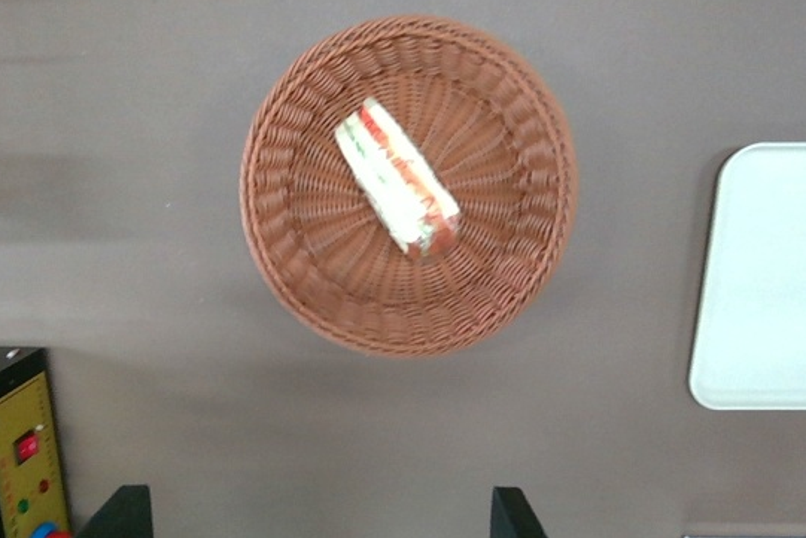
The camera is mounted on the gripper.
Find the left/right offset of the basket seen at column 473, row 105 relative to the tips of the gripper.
My estimate is 0.109 m to the right.
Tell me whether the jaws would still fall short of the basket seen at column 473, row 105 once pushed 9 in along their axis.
Yes.
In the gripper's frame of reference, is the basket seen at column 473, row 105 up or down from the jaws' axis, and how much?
Shift 0.176 m up.
